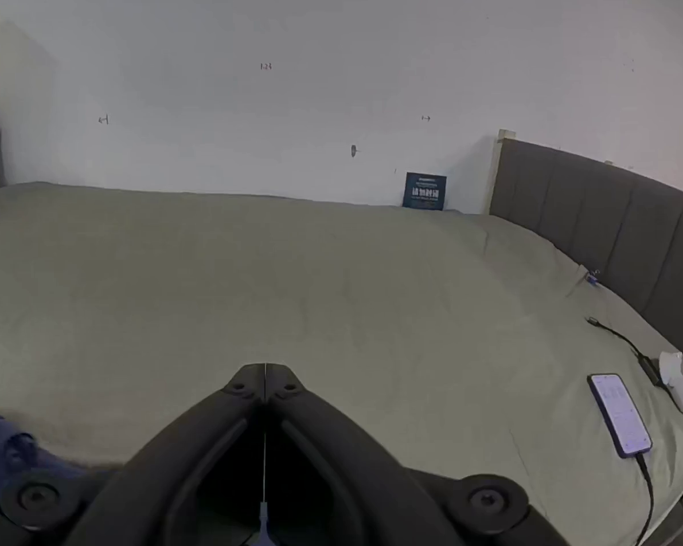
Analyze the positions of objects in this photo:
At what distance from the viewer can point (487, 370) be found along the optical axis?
17.63 inches

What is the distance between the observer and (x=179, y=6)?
78.2cm

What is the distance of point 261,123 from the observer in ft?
3.424

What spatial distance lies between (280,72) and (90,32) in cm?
80.0

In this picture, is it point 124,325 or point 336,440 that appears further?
point 124,325

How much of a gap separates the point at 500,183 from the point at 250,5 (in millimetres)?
1138

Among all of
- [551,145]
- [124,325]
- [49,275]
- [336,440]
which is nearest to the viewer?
[336,440]

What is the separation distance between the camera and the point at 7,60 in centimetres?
65.4

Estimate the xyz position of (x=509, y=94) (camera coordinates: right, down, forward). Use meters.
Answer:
(0.743, -0.695, 1.130)

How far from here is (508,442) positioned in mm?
341

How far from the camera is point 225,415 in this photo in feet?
0.258

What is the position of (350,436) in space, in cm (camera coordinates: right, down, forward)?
(0.4, 4.0, 7.4)

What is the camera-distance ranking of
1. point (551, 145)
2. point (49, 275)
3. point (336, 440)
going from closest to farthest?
point (336, 440) < point (49, 275) < point (551, 145)

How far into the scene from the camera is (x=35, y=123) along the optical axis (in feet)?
2.746

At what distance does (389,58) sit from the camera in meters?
1.008

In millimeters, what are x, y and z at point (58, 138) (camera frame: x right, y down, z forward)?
(-1145, -525, 897)

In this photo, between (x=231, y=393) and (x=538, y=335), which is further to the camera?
(x=538, y=335)

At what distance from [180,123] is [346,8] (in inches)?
29.37

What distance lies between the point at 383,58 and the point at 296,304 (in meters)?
0.972

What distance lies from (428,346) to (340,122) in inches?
35.26

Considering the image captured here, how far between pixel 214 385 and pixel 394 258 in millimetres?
501

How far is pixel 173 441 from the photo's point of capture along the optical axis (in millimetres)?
64

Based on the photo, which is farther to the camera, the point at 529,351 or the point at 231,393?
the point at 529,351
